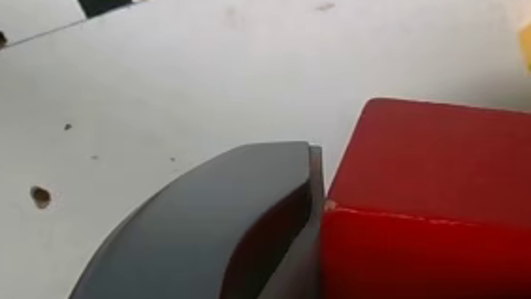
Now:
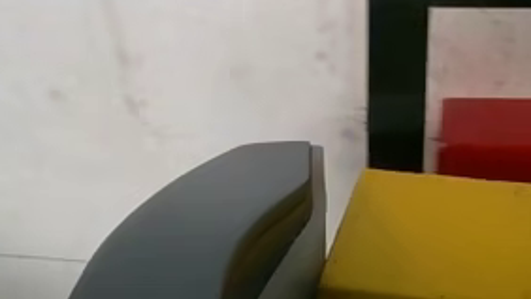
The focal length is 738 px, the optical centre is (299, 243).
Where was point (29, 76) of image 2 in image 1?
out of view
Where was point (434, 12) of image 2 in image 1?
out of view
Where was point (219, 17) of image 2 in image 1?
out of view
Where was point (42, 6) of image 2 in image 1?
out of view
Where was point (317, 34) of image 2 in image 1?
out of view
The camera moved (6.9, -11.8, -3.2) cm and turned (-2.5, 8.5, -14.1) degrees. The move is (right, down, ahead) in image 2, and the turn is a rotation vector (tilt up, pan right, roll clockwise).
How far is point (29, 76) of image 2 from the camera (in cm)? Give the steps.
Match in image 1: out of view, so can't triangulate
Depth by eye ≈ 24.1 cm
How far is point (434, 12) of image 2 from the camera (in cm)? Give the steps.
Match in image 1: out of view, so can't triangulate
Depth by eye ≈ 20.8 cm
